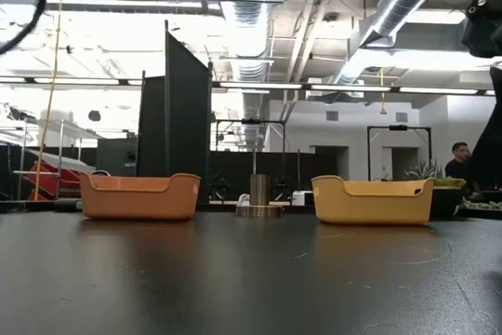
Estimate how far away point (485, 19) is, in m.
0.218
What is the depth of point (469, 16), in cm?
23.1
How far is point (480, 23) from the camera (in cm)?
22.8
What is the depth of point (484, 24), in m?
0.227
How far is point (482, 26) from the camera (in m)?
0.231
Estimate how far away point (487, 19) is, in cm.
21.7
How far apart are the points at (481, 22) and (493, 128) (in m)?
0.083
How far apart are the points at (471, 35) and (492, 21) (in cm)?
1.7
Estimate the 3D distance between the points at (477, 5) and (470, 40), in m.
0.033
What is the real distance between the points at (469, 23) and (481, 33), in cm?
1.3
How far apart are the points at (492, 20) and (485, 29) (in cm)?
1.3
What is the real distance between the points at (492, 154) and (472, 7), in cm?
10.7
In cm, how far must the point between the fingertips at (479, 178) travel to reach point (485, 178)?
2.5
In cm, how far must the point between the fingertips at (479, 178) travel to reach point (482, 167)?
3.4
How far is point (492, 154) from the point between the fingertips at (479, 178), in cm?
4.2
